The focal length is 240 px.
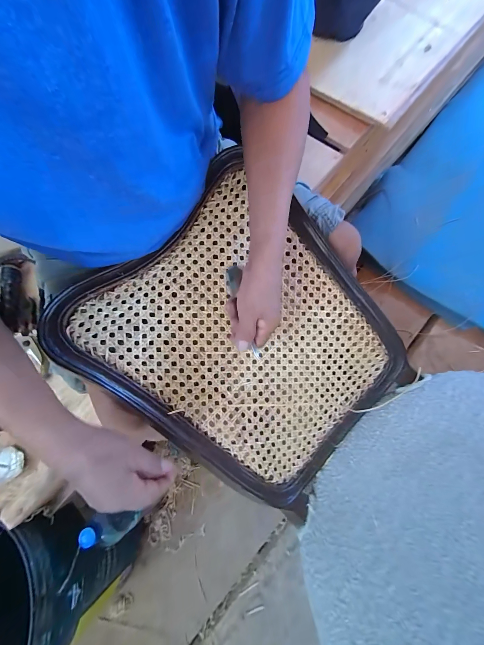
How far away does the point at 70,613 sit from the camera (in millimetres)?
407

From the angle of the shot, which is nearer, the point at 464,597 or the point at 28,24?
the point at 28,24

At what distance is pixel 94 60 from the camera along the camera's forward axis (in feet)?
0.50

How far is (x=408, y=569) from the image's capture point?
25.6 cm

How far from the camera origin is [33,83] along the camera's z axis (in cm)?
14.8

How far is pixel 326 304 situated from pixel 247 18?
327mm

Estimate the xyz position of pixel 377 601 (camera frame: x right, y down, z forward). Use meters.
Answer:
(0.147, 0.301, 0.257)

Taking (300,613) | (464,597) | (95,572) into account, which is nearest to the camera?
(464,597)

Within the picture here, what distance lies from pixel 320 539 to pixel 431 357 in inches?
24.26

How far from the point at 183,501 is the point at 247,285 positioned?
2.199 feet

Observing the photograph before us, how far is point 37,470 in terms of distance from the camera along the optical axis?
1.319 feet

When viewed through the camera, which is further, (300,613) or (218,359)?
(300,613)

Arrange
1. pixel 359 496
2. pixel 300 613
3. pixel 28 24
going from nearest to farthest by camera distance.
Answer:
pixel 28 24
pixel 359 496
pixel 300 613

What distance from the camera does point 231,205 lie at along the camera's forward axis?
0.36 metres

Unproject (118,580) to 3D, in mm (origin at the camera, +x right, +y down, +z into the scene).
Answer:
(-284, 591, 546)

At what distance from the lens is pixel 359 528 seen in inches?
12.28

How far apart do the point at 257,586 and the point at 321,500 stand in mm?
454

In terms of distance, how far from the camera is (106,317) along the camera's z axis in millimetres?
329

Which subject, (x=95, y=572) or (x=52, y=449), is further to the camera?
(x=95, y=572)

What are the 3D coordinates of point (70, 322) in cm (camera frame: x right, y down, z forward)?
(-22.5, 0.0, 31.3)

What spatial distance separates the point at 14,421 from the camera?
0.722ft

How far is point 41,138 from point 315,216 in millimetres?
341

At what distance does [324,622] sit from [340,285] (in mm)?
445
